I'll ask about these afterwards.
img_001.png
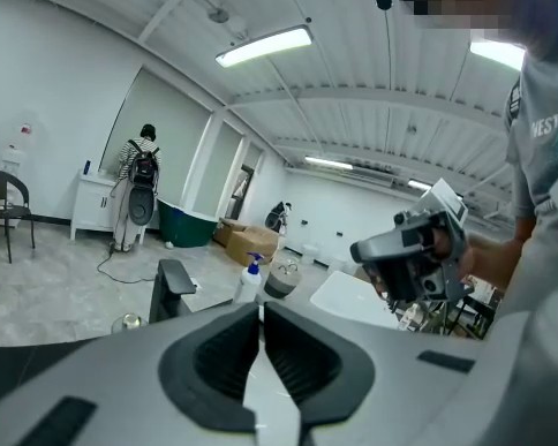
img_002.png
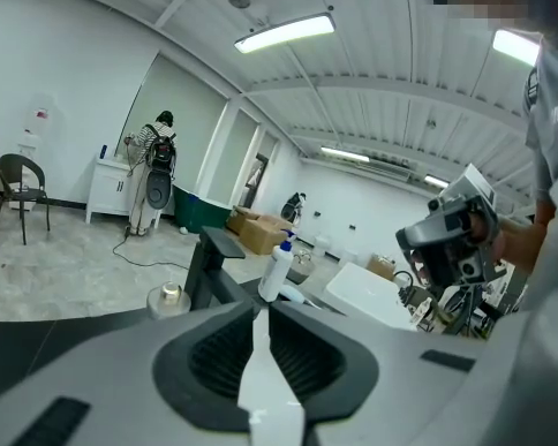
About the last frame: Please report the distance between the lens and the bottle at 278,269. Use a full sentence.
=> Along the camera's viewing axis, the bottle at 278,269 is 0.44 meters out.
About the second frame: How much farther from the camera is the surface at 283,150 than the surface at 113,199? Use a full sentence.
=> Subtracting the depth of the surface at 113,199 from that of the surface at 283,150 gives 2.97 meters.
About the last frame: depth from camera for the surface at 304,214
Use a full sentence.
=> The distance between the lens and the surface at 304,214 is 5.28 meters.
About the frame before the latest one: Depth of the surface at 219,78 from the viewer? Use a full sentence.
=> The surface at 219,78 lies at roughly 2.18 meters from the camera.
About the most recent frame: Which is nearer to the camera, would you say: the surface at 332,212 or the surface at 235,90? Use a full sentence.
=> Looking at the surface at 332,212 and the surface at 235,90, the camera sits closer to the surface at 235,90.
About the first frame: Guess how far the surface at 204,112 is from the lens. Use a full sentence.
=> The surface at 204,112 sits 2.64 meters from the camera.
